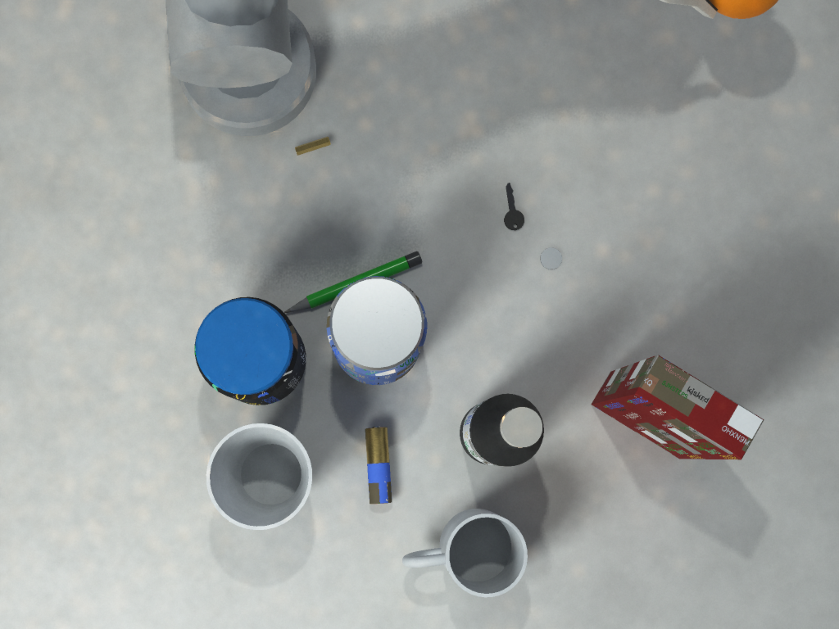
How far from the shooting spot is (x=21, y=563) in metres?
1.031

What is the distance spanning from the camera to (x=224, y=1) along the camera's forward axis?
83.9 cm

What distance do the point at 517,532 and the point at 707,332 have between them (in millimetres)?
287

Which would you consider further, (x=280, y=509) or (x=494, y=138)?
(x=494, y=138)

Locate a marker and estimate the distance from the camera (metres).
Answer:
(335,288), 1.061 metres

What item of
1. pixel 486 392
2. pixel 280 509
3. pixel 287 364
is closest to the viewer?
pixel 287 364

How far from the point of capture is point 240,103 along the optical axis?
1058 millimetres

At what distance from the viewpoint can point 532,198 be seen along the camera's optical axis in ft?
3.585

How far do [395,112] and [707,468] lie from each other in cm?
45.7

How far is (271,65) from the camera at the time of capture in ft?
3.052

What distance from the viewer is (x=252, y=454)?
3.437 feet

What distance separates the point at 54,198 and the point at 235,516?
36.5cm

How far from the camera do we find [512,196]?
3.573 feet

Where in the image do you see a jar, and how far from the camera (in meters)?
(250, 351), 0.927 meters

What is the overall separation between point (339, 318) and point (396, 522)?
235 mm

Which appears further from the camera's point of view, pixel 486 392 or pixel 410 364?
pixel 486 392

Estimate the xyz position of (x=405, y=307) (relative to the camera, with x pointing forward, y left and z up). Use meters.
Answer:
(0.923, 0.012, 0.006)

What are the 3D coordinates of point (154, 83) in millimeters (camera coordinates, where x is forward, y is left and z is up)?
(1093, 259, 225)

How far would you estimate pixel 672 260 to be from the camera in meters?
1.090
